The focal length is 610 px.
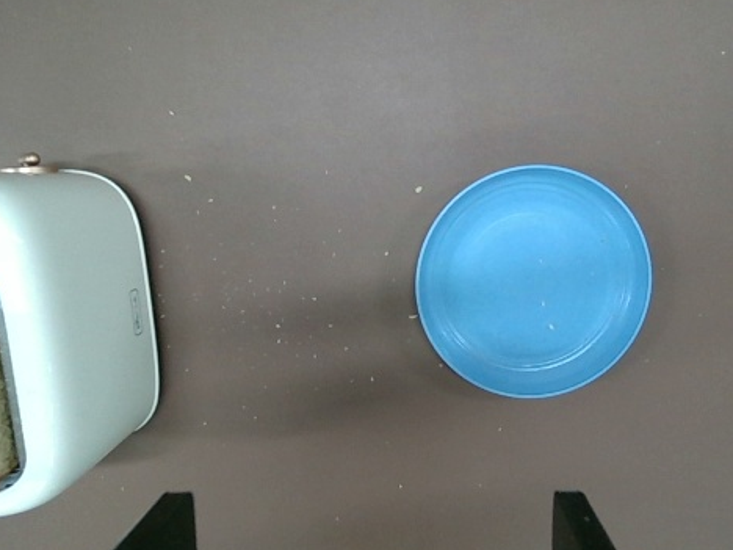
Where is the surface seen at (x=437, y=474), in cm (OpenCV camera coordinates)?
(6.7, 18.5, 55.9)

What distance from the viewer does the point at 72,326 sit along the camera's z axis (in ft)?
1.362

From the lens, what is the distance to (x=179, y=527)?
14.5 centimetres

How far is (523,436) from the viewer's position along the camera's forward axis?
54.6cm

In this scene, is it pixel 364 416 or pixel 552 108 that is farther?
pixel 364 416

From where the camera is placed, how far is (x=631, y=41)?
483 mm

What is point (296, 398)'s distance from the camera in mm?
556

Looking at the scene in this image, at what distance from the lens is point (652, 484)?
1.790 feet

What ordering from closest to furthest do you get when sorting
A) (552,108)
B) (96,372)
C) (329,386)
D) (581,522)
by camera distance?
(581,522), (96,372), (552,108), (329,386)

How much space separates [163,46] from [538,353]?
1.344 feet

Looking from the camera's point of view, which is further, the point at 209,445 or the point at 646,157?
the point at 209,445

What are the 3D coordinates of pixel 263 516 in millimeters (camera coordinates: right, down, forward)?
(-96, 227, 578)

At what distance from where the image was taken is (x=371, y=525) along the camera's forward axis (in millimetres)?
572

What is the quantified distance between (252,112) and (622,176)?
31.7 centimetres

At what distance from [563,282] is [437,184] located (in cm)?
13.8

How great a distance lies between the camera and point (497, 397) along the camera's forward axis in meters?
0.542

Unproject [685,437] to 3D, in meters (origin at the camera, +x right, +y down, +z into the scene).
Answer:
(0.294, 0.151, 0.536)

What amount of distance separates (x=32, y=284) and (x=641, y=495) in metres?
0.529

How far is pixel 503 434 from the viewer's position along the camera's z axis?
0.548 meters

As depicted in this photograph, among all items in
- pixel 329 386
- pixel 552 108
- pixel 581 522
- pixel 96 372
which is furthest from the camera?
pixel 329 386

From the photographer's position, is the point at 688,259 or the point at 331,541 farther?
the point at 331,541

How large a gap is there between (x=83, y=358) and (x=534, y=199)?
362mm

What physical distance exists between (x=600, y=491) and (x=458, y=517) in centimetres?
13.6
